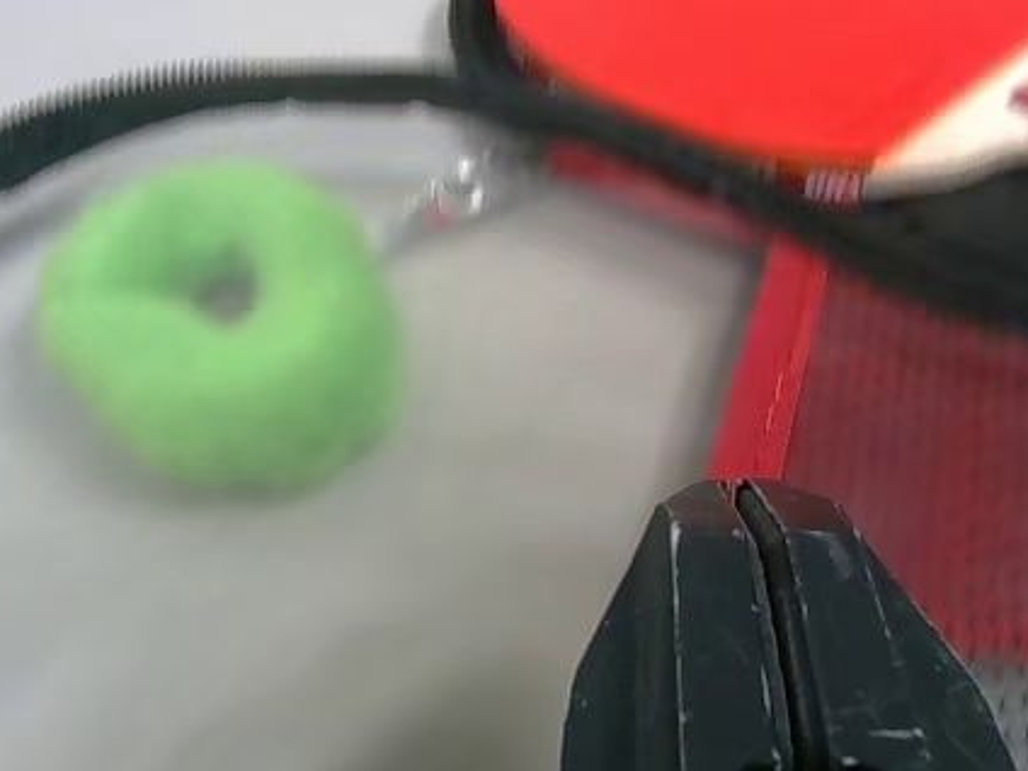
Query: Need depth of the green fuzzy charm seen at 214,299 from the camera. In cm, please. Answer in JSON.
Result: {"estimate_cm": 16.7}
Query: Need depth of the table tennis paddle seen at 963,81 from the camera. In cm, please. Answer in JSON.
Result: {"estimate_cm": 21.3}
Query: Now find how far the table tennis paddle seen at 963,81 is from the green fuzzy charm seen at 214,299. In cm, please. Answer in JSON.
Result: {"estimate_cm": 16.4}
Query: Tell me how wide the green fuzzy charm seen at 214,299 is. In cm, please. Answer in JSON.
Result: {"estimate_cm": 6.0}
